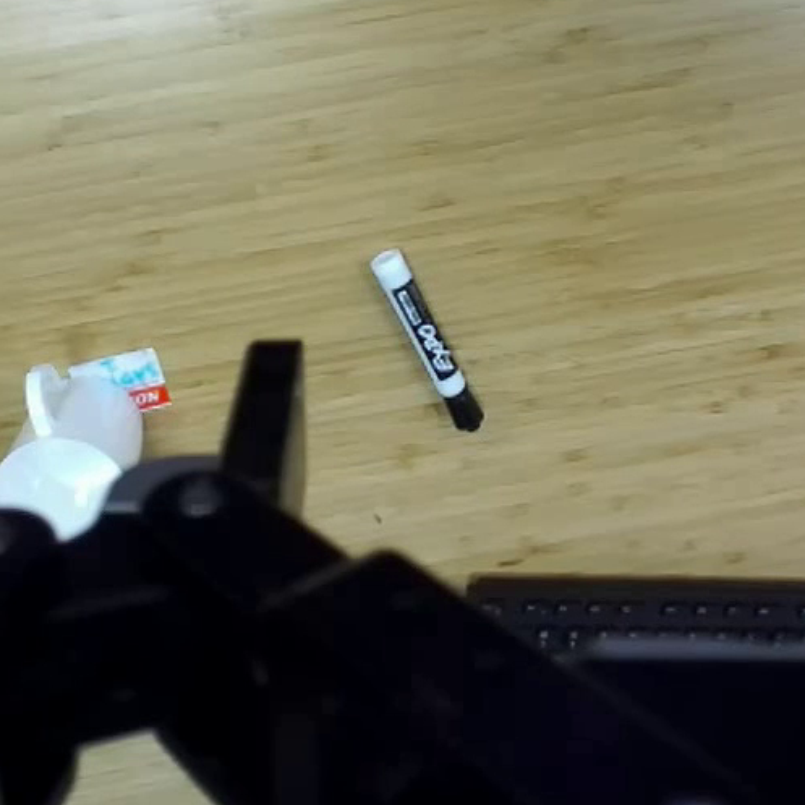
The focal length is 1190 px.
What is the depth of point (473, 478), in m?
0.725
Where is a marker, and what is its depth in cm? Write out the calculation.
Pixel: (392, 272)
Opposite edges: (382, 253), (473, 430)
Size in the image = sqrt((473 - 382)^2 + (430 - 253)^2) = 199 px
True size: about 11.8 cm
Depth = focal length * true size / size in the image = 1190 * 11.8 / 199 = 70.6 cm
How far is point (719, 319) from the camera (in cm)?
69.9
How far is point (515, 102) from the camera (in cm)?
64.6
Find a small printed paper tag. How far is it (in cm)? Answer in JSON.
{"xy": [133, 370], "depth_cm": 68.2}
